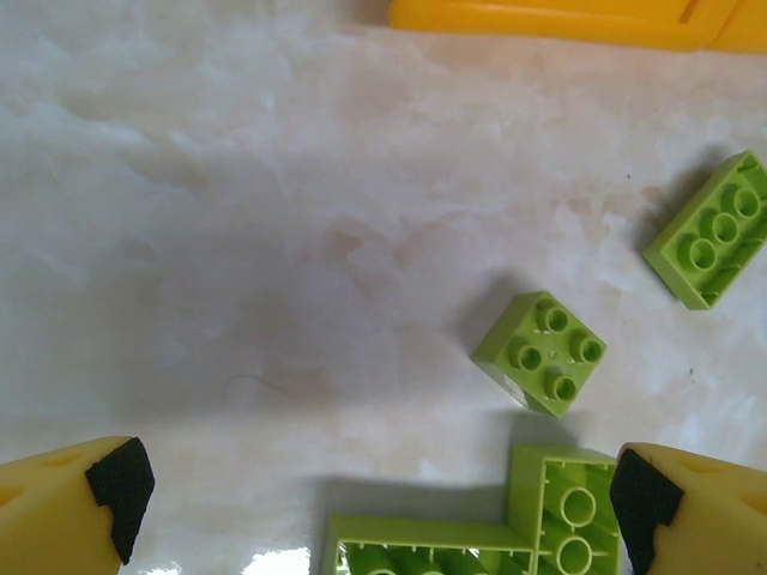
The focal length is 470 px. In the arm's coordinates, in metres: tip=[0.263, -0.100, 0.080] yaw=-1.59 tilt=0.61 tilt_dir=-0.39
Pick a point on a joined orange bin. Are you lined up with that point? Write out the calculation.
Joined orange bin: at (666, 24)
Spot straight below the gripper: (328, 413)
Gap right in the picture ≈ 0.109 m
Gap up in the picture ≈ 0.135 m
Picture right, in the arm's axes = (cos(yaw), sin(yaw)) = (cos(-1.59), sin(-1.59)) = (-0.019, -1.000)
Picture up, in the arm's axes = (-sin(yaw), cos(yaw)) = (1.000, -0.019)
Move = gap right × picture right + gap up × picture up = 0.109 × (-0.019, -1.000) + 0.135 × (1.000, -0.019) = (0.133, -0.112) m
Target = tip + move = (0.263, -0.100) + (0.133, -0.112) = (0.396, -0.212) m
Distance to move = √(0.133² + (-0.112)²) = 0.174 m
Lined up (within 0.02 m)? 0.174 ≥ 0.02, so no
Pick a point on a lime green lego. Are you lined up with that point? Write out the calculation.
Lime green lego: at (701, 252)
Spot straight below the gripper: (328, 413)
Gap right in the picture ≈ 0.148 m
Gap up in the picture ≈ 0.062 m
Picture right, in the arm's axes = (cos(yaw), sin(yaw)) = (cos(-1.59), sin(-1.59)) = (-0.019, -1.000)
Picture up, in the arm's axes = (-sin(yaw), cos(yaw)) = (1.000, -0.019)
Move = gap right × picture right + gap up × picture up = 0.148 × (-0.019, -1.000) + 0.062 × (1.000, -0.019) = (0.059, -0.149) m
Target = tip + move = (0.263, -0.100) + (0.059, -0.149) = (0.322, -0.249) m
Distance to move = √(0.059² + (-0.149)²) = 0.160 m
Lined up (within 0.02 m)? 0.160 ≥ 0.02, so no
